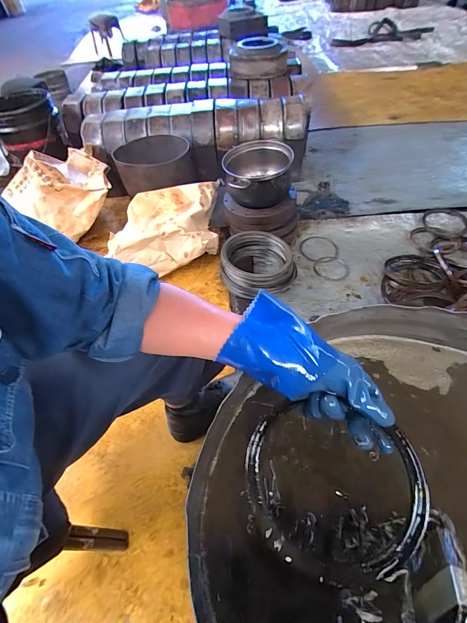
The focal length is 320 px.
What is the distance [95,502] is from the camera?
69.1cm

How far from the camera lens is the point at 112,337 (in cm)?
33.3

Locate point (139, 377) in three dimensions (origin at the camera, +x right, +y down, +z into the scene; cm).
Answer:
(-12.4, 8.7, 41.7)

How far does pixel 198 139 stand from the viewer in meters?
1.30

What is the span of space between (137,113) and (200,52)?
4.113ft

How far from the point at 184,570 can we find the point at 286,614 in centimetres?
33.0

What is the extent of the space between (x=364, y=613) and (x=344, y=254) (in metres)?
0.93

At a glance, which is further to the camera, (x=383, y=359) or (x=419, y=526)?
(x=383, y=359)

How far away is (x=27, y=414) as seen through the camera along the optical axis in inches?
11.86

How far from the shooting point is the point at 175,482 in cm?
69.6

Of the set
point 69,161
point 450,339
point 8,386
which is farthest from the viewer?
point 69,161

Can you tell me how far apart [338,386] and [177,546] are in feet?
1.73

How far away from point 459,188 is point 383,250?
2.079 feet

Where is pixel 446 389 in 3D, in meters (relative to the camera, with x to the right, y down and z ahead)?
(0.335, 0.122, 0.497)

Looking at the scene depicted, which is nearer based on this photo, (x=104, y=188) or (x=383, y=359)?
(x=383, y=359)

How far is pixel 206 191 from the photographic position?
3.646ft

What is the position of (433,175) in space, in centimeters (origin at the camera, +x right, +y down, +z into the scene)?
(90.9, -61.6, 143.8)

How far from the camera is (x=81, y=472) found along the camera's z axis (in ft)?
2.38

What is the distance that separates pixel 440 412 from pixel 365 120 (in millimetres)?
2143

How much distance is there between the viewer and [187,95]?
5.084 ft

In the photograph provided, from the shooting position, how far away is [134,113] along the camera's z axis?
1441 mm

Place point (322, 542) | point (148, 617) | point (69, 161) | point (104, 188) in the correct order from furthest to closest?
point (69, 161) → point (104, 188) → point (148, 617) → point (322, 542)
